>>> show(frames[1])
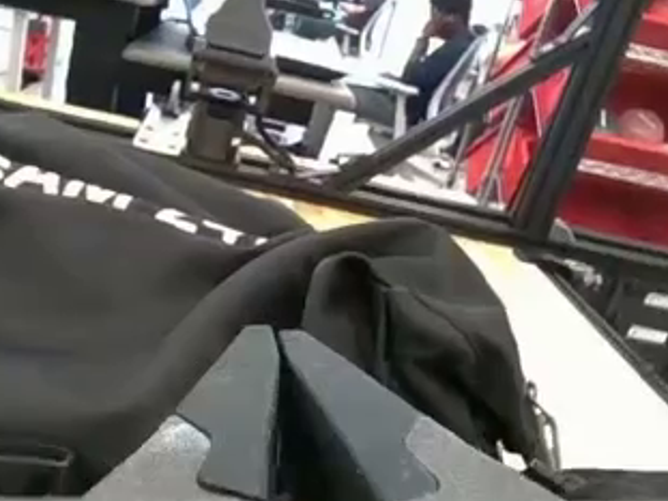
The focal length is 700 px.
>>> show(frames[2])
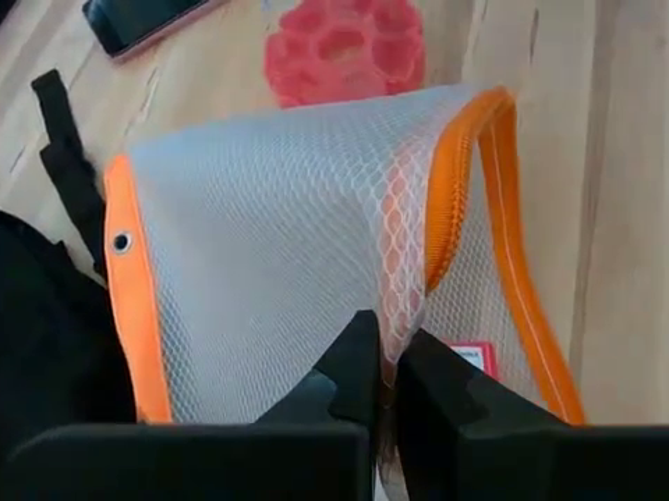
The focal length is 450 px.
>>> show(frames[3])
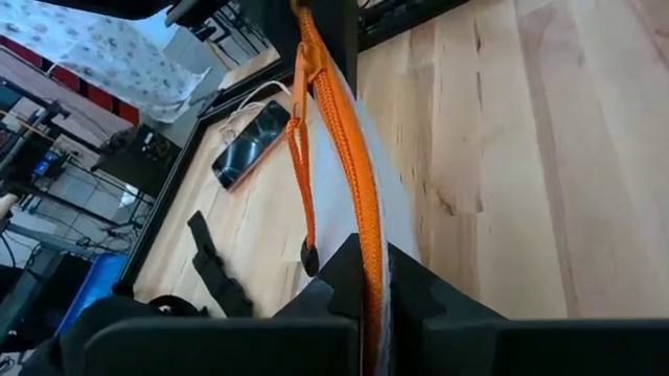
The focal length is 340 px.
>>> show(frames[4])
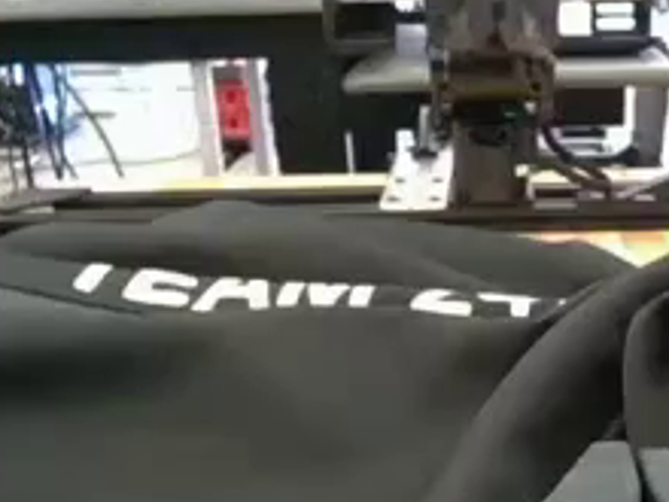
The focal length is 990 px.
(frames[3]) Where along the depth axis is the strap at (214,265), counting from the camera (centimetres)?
41.1 cm

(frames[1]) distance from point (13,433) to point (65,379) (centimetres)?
3.1 cm

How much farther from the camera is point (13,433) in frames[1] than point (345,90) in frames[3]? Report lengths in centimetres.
10.3 cm

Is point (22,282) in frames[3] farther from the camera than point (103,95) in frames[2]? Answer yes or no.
yes

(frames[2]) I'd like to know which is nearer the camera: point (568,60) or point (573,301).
point (573,301)

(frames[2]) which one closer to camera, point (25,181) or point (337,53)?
point (337,53)

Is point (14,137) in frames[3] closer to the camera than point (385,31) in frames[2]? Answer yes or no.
no

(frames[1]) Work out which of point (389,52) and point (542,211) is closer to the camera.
point (542,211)

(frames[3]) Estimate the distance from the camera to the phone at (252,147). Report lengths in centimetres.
50.8 cm

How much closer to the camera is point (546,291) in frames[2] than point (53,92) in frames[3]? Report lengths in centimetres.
259.0 cm

